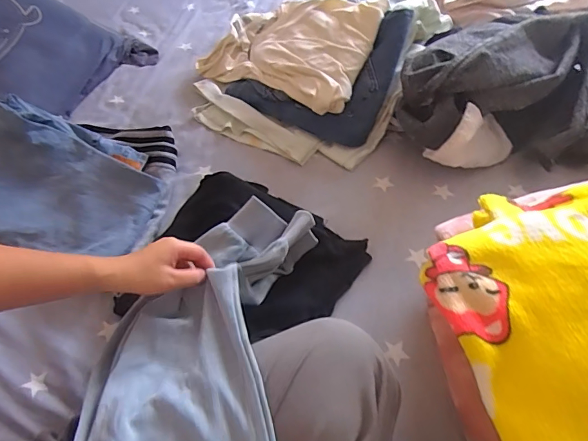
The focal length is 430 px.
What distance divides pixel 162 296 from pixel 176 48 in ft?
2.02

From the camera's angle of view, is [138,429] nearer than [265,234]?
Yes

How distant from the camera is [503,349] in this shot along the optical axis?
40.5 centimetres

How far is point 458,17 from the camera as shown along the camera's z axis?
0.89 metres

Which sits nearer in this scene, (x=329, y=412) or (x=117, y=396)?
(x=329, y=412)

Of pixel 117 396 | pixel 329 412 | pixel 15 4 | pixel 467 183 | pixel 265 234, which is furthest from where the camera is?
pixel 15 4

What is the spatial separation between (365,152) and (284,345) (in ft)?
1.28

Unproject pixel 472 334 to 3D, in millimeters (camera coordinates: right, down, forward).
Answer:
(158, 99, 402)

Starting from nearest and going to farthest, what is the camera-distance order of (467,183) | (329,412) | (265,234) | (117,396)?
1. (329,412)
2. (117,396)
3. (265,234)
4. (467,183)

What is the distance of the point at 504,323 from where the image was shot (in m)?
0.41

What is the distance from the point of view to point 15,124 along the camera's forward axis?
641 mm

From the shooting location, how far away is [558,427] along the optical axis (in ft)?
1.24

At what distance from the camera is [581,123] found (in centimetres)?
65.2

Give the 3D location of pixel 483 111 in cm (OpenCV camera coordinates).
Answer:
(28.2, -16.6, 64.1)

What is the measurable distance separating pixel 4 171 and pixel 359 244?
558 millimetres

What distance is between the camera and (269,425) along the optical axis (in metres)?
0.40

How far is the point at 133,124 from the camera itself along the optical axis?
77.9cm

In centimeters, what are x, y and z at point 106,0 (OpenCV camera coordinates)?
(-46.6, -54.7, 98.6)

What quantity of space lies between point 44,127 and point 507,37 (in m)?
0.73

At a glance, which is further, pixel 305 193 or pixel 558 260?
pixel 305 193

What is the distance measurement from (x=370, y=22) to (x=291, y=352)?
21.76 inches

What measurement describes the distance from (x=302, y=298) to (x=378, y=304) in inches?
4.12

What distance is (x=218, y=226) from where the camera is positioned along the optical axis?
58.9 cm
